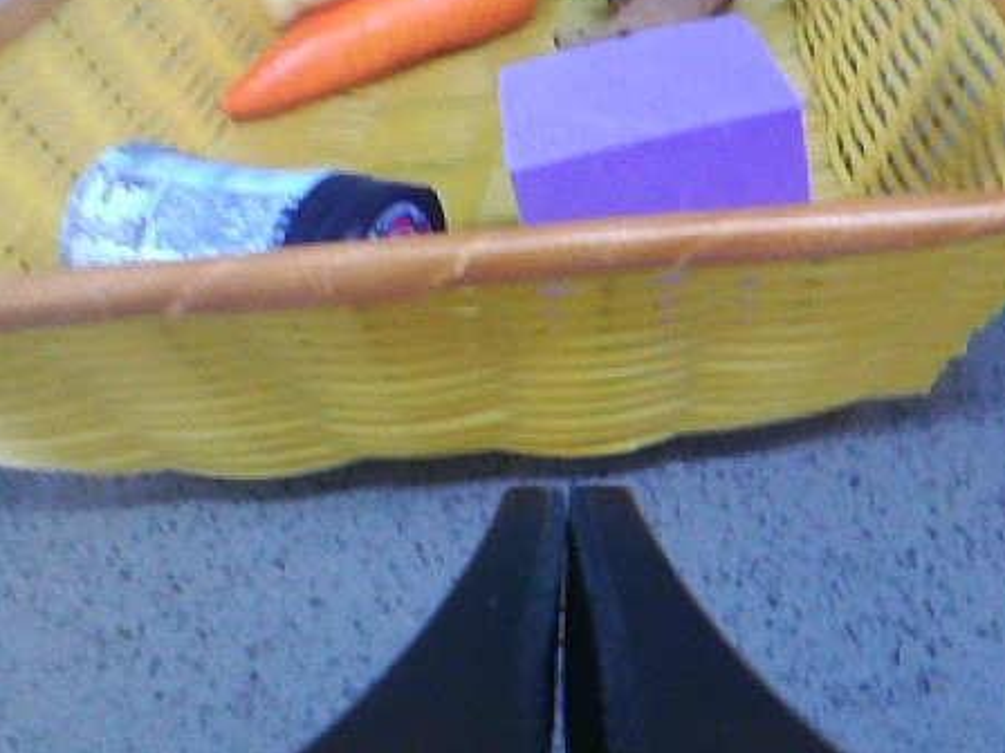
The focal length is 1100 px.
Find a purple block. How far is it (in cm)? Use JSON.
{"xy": [669, 117], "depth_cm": 22.7}
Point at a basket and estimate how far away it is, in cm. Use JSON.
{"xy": [979, 135], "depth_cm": 24.1}
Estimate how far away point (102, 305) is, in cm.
18.7
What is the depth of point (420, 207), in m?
0.265
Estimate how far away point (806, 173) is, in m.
0.230
